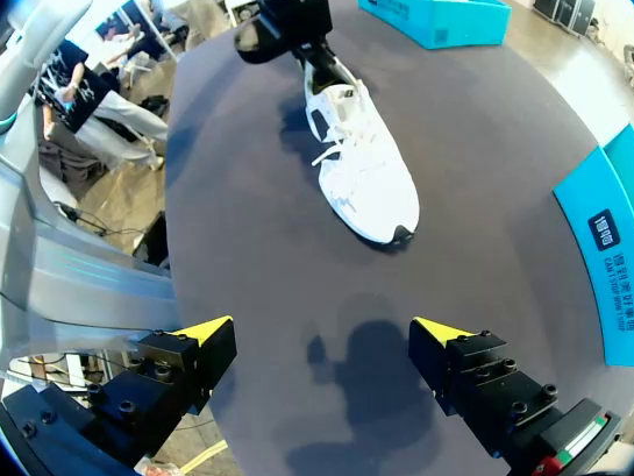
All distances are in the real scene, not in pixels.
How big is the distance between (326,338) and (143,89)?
4040 millimetres

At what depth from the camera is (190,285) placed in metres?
0.344

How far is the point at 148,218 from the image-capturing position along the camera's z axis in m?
1.445

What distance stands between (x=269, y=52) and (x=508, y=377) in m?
0.319

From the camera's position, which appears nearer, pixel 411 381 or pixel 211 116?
pixel 411 381

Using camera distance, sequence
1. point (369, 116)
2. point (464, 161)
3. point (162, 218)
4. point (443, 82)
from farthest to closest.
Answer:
point (162, 218) > point (443, 82) > point (464, 161) > point (369, 116)

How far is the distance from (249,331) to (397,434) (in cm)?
24.4

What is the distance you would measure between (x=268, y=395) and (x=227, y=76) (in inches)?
26.85

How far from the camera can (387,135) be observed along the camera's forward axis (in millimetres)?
281

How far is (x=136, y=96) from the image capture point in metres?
2.396

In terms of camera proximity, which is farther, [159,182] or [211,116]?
[159,182]

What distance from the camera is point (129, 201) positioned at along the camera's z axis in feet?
5.137

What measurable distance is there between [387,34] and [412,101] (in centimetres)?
28.7

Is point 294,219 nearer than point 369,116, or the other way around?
point 369,116

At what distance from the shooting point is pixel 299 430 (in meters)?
0.252

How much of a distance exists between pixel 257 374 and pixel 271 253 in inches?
6.67

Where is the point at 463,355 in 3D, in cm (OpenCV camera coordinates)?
(4.9, 4.0, 6.4)

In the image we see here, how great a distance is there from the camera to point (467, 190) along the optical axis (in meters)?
0.298

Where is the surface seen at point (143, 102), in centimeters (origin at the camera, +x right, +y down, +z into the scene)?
(-180.7, -137.4, 176.6)

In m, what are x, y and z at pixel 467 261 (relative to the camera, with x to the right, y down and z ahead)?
(0.194, 0.031, 0.273)

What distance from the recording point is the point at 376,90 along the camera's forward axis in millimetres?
383

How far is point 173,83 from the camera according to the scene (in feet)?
1.873

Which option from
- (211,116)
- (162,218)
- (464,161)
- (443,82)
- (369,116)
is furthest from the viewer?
(162,218)
